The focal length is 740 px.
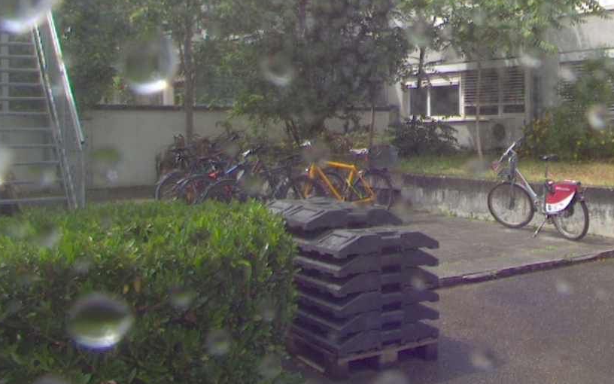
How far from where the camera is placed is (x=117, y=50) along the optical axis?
16.2m

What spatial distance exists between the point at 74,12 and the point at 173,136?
3.37 metres

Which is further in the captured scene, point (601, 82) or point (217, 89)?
point (217, 89)

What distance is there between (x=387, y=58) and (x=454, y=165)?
91.2 inches

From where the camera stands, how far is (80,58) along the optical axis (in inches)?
604

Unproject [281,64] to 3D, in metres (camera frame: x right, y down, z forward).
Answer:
(-0.54, -2.66, 16.01)

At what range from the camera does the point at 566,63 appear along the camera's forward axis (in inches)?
611

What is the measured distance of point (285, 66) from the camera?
16.1 meters

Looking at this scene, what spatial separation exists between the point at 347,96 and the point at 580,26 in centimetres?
541

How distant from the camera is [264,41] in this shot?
13.7 metres

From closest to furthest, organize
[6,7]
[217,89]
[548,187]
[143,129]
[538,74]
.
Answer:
[548,187], [6,7], [538,74], [143,129], [217,89]

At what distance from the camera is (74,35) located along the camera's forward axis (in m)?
15.5

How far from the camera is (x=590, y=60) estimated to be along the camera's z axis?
1492 centimetres

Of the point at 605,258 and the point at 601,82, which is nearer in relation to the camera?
the point at 605,258

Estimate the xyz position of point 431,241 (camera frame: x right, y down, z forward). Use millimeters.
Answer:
(1509, 572, 8864)

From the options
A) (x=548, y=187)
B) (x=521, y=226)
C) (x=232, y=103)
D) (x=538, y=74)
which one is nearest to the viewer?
(x=548, y=187)

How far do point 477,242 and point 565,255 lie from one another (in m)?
1.21

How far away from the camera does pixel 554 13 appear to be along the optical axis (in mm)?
12717

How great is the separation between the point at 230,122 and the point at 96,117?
2.87 m

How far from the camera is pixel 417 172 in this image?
12.1 m

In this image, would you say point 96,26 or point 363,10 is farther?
point 96,26

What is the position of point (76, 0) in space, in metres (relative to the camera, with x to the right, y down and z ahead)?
(-4.82, -3.89, 15.91)

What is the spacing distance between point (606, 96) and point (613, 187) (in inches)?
156
